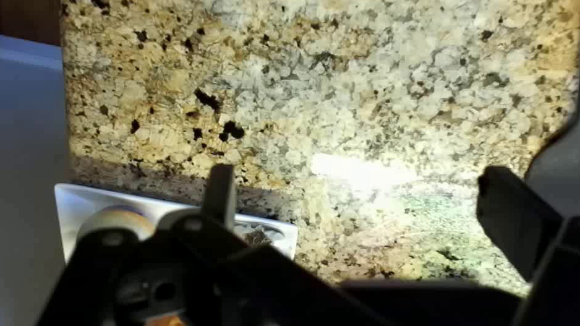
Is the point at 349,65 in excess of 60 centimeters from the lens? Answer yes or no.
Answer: No
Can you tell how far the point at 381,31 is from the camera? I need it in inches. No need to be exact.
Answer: Roughly 16 inches
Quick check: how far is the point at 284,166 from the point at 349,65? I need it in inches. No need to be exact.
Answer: Roughly 5 inches
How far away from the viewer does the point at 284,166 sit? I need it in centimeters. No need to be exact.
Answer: Roughly 48 centimeters
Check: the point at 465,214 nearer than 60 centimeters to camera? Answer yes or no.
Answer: Yes
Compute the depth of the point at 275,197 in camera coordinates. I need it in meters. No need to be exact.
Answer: Roughly 0.50 meters
